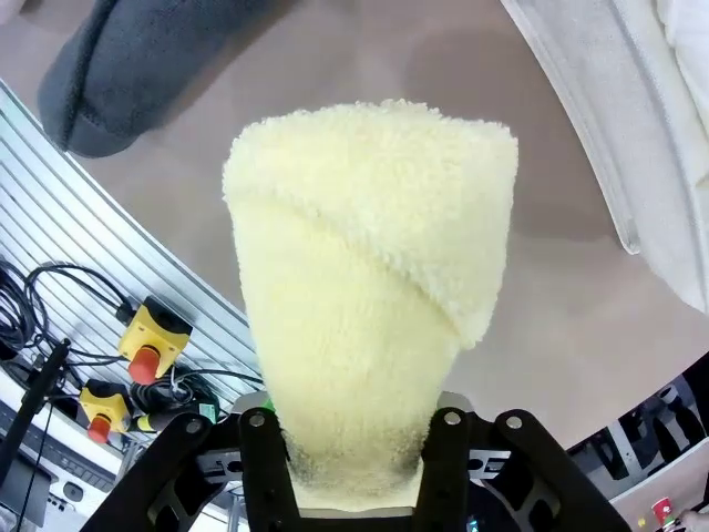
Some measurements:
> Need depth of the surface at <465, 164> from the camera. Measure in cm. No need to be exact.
About 8 centimetres from the camera.
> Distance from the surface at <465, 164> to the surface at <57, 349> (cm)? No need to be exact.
Close to 62 centimetres.
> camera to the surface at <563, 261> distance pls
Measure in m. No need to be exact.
About 0.31 metres from the camera.
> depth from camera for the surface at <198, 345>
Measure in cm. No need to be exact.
The depth is 54 centimetres.
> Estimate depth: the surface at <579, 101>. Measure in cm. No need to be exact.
Its depth is about 23 centimetres.
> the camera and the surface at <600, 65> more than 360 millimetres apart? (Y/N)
N
